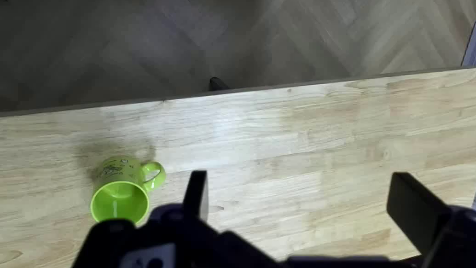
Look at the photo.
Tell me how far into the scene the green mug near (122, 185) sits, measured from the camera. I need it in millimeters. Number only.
602
